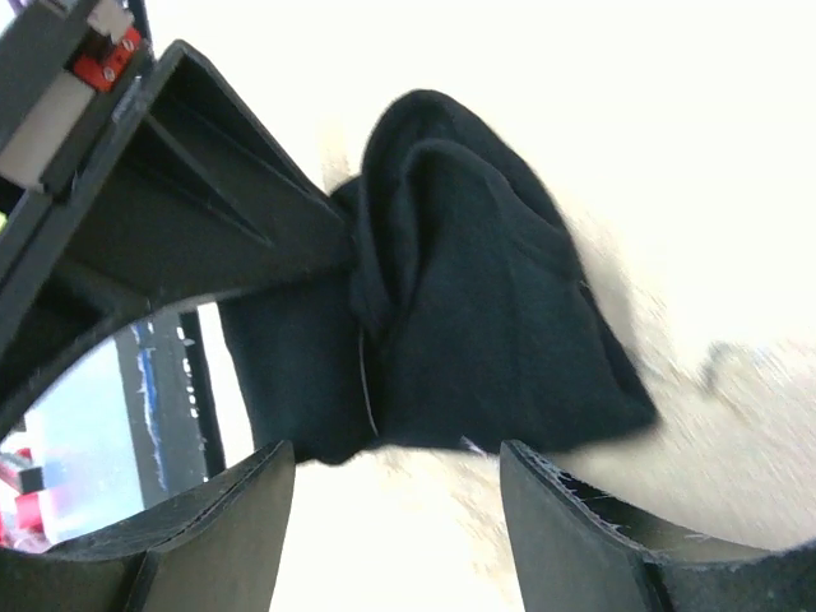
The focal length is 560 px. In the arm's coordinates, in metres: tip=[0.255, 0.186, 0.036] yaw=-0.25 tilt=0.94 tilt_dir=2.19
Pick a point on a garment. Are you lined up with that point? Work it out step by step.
Garment: pixel (460, 315)
Going straight down, the gripper lands at: (459, 421)
Gap right in the picture ≈ 0.001 m
Gap up in the picture ≈ 0.032 m
Picture right, in the arm's axes = (cos(yaw), sin(yaw)) = (cos(-0.25), sin(-0.25)) = (0.969, -0.247)
Picture up, in the arm's axes = (-sin(yaw), cos(yaw)) = (0.247, 0.969)
Move = gap right × picture right + gap up × picture up = 0.001 × (0.969, -0.247) + 0.032 × (0.247, 0.969) = (0.009, 0.031) m
Goal = tip + move = (0.255, 0.186) + (0.009, 0.031) = (0.264, 0.217) m
Length of the move = √(0.009² + 0.031²) = 0.032 m
Lined up (within 0.02 m)? 0.032 ≥ 0.02, so no
